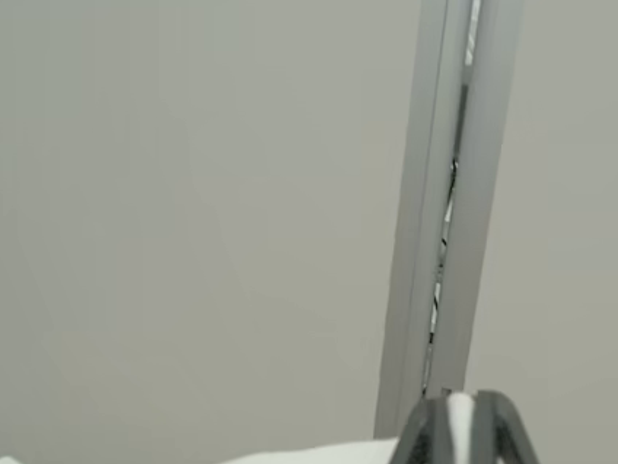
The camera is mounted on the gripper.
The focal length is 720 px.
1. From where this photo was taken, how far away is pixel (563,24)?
About 49.5 cm.
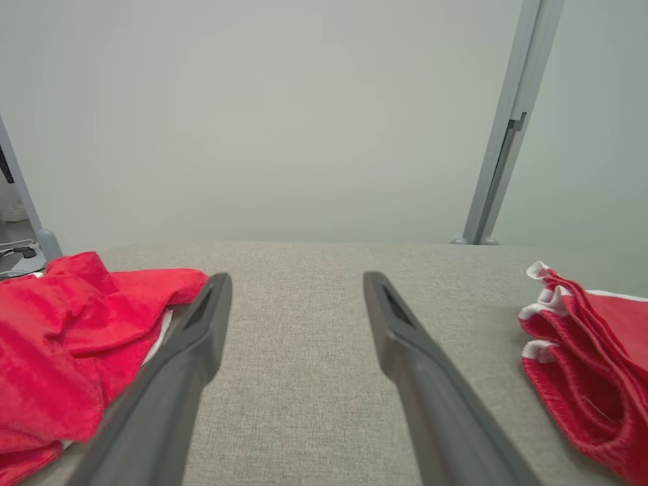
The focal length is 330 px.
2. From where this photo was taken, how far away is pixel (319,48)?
About 58.5 cm.
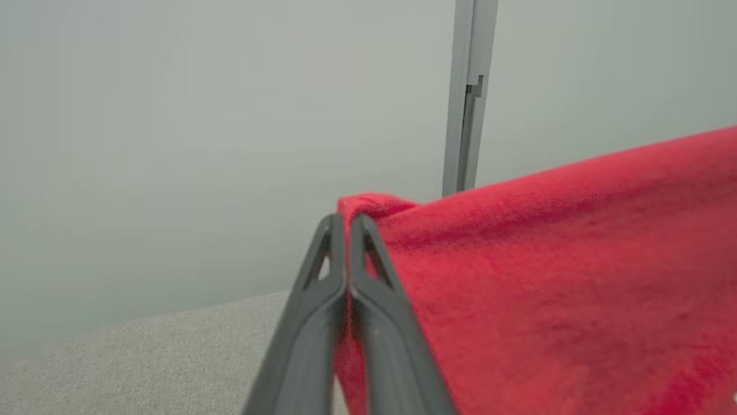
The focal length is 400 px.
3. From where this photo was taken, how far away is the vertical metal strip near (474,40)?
About 60.5 cm.
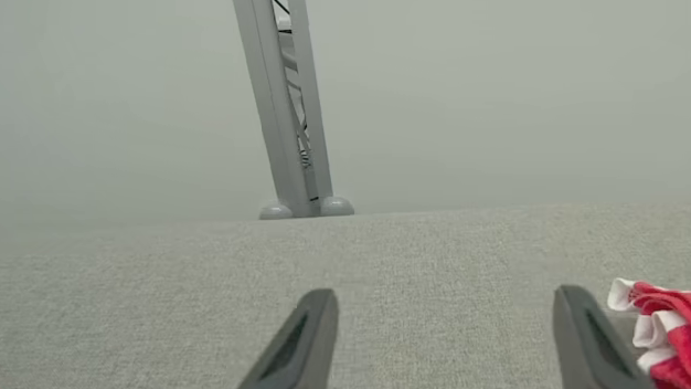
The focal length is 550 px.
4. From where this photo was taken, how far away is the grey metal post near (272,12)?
About 60.0 cm.
